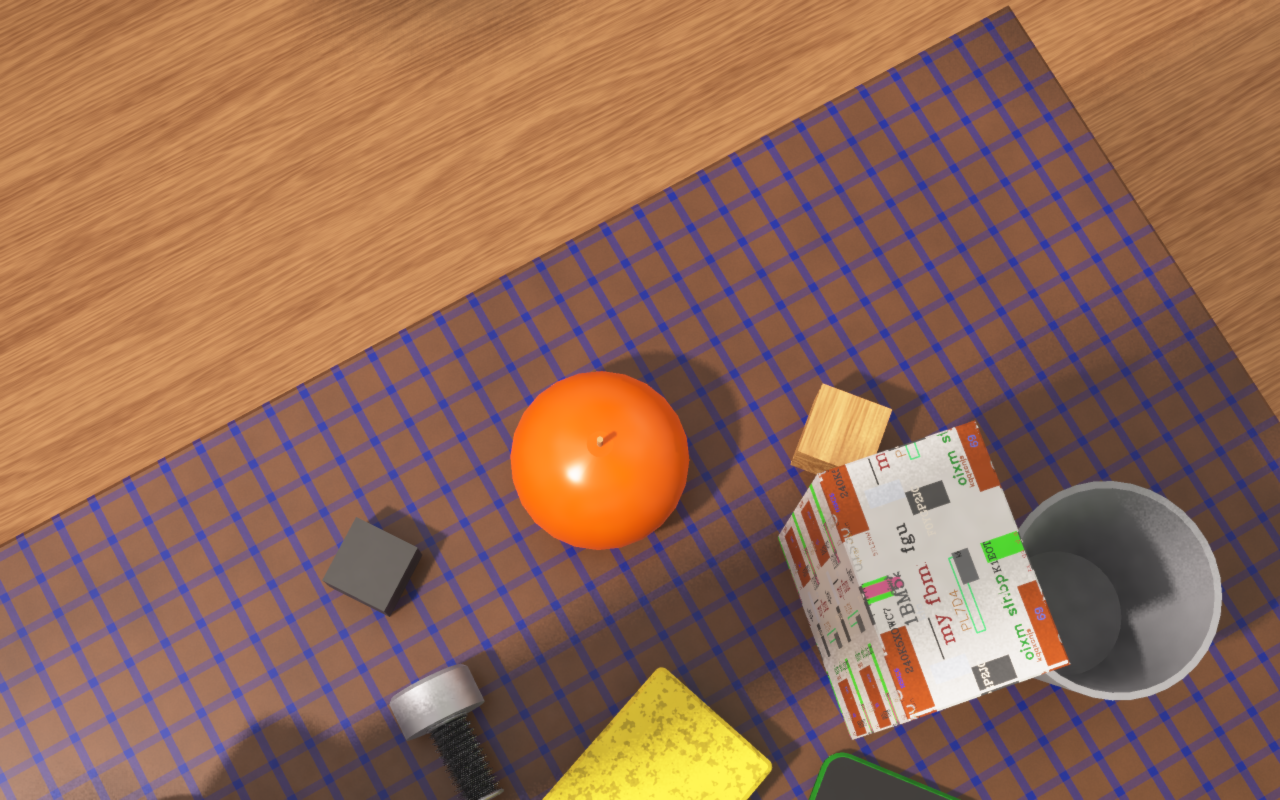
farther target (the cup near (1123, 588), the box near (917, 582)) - The cup.
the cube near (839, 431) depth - 84.9 cm.
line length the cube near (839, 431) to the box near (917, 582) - 15.6 cm.
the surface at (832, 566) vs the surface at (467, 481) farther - The surface at (467, 481).
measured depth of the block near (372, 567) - 84.0 cm.
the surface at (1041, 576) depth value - 86.7 cm.
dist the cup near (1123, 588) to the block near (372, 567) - 33.8 cm.
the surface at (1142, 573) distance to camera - 83.6 cm.
